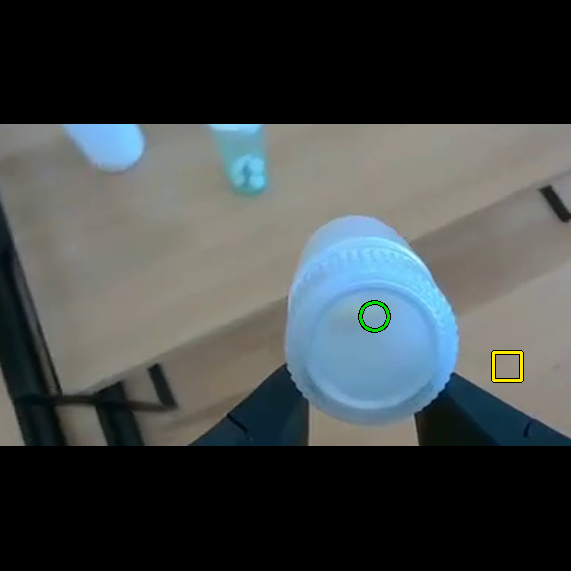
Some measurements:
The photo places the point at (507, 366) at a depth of 377 mm.
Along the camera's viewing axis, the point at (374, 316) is 77 mm out.
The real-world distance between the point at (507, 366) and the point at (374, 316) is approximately 351 mm.
